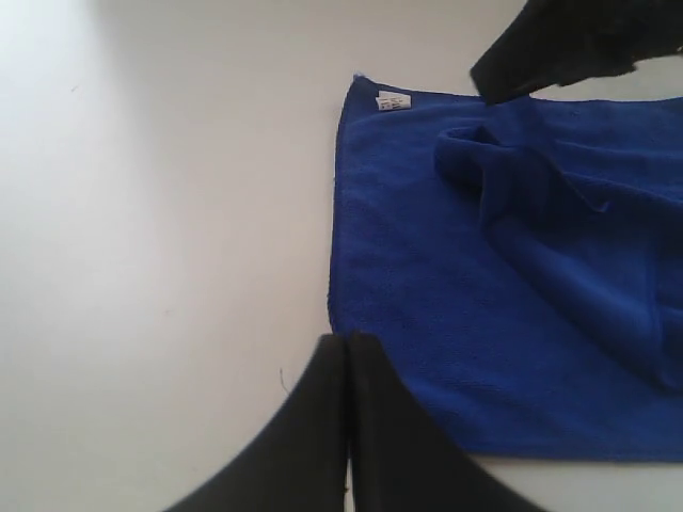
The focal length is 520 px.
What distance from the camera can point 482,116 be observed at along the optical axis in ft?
1.308

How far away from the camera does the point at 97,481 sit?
21.9cm

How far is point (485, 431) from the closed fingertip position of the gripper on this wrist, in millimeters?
145

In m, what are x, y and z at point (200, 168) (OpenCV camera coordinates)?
(-0.095, -0.044, 0.359)

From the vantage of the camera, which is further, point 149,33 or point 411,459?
point 149,33

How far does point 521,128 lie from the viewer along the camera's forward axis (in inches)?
15.26

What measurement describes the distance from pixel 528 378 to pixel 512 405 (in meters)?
0.018

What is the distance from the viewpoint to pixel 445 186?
346 millimetres

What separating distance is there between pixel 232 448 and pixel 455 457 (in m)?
0.182

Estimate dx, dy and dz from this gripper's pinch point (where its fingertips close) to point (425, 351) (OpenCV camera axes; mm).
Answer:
(41, 28, 144)

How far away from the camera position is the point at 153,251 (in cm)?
30.8

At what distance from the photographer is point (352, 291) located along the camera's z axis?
0.288 m

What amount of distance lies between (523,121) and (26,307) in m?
0.345

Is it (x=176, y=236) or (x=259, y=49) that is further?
(x=259, y=49)

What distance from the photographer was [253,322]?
0.903 feet

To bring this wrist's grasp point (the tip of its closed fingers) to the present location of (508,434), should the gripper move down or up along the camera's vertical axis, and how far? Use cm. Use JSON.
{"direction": "down", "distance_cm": 5.9}

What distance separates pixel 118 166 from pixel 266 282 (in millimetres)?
145

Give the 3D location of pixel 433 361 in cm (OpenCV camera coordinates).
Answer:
(4.7, 6.4, 26.0)

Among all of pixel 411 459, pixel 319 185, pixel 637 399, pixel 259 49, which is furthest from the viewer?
pixel 259 49

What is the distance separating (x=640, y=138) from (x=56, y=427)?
40.4 cm

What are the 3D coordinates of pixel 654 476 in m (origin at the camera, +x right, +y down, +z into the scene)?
(0.134, 0.104, 0.225)

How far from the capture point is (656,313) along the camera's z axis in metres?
0.283

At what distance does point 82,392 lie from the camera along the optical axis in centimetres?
24.7

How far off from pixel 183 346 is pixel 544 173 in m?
0.219

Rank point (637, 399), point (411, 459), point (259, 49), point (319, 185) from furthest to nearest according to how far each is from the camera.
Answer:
1. point (259, 49)
2. point (319, 185)
3. point (637, 399)
4. point (411, 459)

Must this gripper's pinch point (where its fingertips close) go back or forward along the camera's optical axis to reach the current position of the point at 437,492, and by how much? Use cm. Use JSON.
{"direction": "back", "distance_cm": 5.8}

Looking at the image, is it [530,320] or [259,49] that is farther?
[259,49]
